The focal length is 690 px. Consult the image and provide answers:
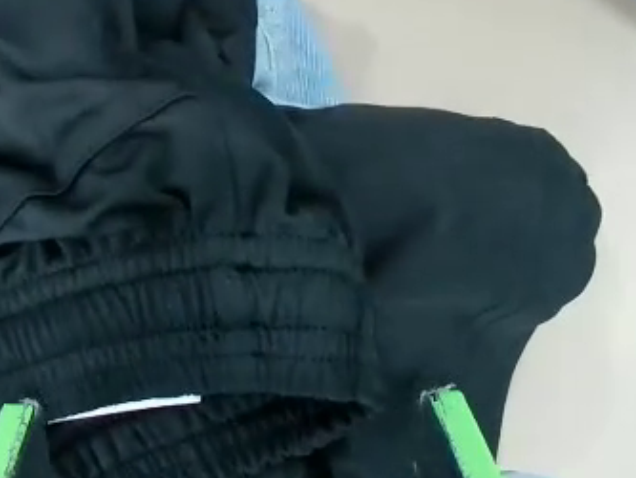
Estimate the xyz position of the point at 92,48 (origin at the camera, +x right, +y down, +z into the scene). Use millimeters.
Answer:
(-52, -45, 151)

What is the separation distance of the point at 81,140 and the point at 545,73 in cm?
18.6

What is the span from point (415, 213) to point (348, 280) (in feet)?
0.12

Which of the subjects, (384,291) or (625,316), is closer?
(384,291)

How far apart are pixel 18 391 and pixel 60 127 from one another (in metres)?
0.06

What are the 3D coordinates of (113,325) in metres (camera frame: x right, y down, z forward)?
(-0.045, 0.020, 0.148)

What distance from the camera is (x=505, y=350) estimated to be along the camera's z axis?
203 mm

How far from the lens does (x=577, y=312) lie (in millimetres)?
266

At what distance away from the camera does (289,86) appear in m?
0.22

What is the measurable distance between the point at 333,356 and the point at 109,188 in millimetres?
60

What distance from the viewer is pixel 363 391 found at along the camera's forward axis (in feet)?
0.51

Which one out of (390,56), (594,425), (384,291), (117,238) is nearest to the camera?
(117,238)

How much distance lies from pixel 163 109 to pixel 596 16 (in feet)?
0.64

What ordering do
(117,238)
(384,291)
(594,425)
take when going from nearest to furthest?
(117,238)
(384,291)
(594,425)

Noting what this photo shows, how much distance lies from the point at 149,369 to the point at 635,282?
0.679 feet

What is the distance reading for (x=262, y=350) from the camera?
14.6 cm

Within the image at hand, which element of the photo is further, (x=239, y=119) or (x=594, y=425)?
(x=594, y=425)

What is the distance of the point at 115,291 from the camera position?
148 millimetres

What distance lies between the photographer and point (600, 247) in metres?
0.26

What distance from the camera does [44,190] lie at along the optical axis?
0.485ft

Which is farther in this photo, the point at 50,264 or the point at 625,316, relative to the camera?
the point at 625,316

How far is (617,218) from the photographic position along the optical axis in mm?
264

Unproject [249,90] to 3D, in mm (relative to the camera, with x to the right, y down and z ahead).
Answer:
(-16, -36, 163)
